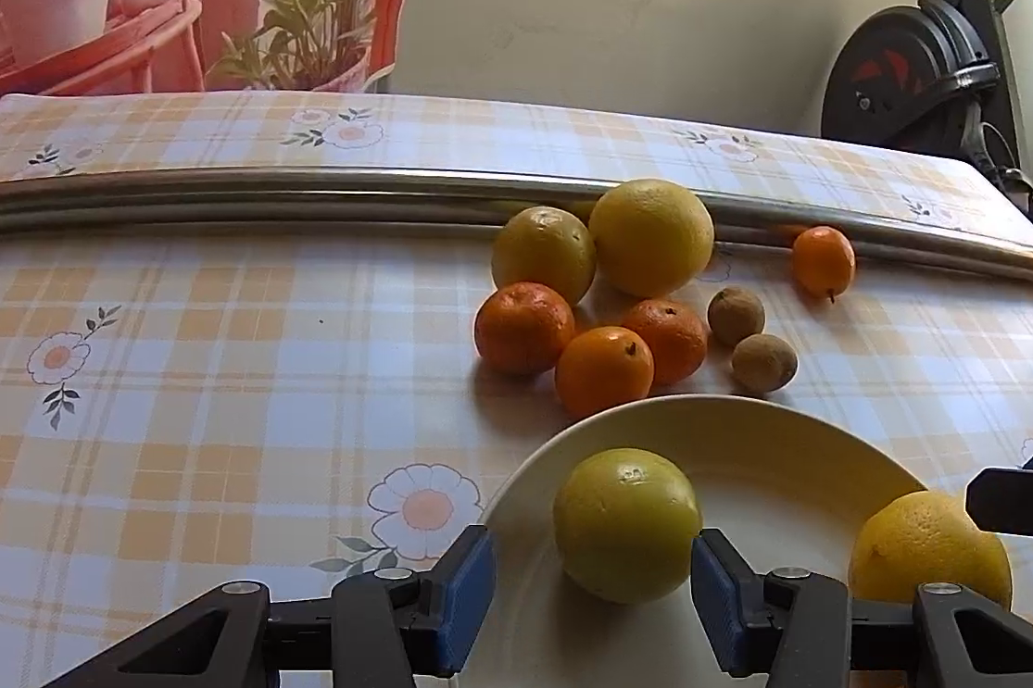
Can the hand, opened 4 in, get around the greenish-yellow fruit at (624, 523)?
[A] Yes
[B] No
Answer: A
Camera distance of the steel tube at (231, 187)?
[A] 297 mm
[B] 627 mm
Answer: A
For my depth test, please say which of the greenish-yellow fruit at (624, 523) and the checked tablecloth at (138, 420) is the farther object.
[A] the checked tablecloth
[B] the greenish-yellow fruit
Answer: A
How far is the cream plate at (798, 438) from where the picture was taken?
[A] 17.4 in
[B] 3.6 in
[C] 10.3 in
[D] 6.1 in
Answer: C
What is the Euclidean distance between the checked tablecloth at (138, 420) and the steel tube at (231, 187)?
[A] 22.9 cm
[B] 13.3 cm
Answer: B
